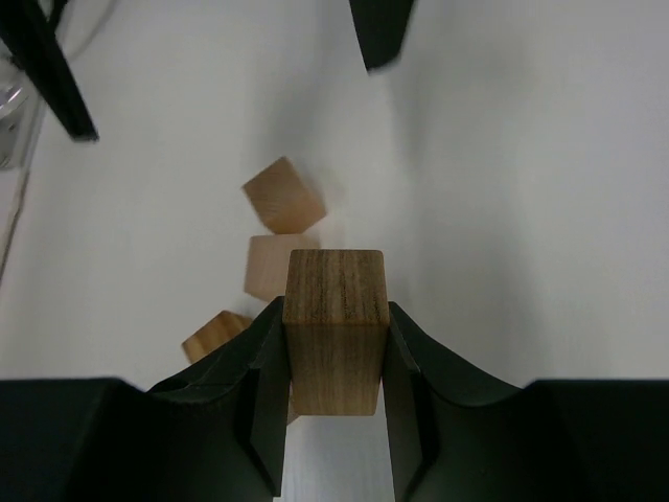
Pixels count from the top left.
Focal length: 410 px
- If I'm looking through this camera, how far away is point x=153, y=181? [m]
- 0.285 m
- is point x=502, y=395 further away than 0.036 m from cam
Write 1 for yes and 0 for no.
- 1
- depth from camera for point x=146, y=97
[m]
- 0.316 m
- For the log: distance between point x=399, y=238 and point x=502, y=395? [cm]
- 15.6 cm
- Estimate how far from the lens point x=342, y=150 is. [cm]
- 24.9 cm
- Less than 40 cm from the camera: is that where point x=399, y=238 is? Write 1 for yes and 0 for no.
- 1
